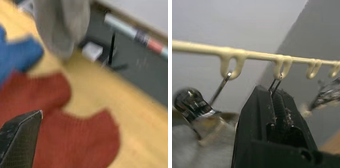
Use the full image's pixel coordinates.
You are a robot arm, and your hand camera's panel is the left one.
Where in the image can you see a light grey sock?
(61, 15)

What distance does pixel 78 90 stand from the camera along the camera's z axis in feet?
0.903

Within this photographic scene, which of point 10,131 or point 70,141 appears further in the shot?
point 70,141

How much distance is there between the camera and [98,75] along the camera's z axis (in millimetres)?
288

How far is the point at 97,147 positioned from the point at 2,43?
241 millimetres

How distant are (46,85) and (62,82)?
0.023 m

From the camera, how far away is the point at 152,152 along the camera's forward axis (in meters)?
0.215

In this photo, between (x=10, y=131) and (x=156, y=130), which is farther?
(x=156, y=130)

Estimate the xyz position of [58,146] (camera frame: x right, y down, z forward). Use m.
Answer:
(-0.030, 0.075, 0.222)

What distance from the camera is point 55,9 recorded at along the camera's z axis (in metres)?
0.242

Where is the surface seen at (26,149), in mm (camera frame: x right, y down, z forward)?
(-25, 29, 80)

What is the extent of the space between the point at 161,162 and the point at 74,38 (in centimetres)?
20.1

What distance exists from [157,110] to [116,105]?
0.055 metres

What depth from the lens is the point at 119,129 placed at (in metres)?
0.234

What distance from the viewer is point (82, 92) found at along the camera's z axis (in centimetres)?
27.2

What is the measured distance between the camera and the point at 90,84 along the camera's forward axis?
0.916 feet

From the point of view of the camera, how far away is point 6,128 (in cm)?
7.5

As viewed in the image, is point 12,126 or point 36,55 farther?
point 36,55
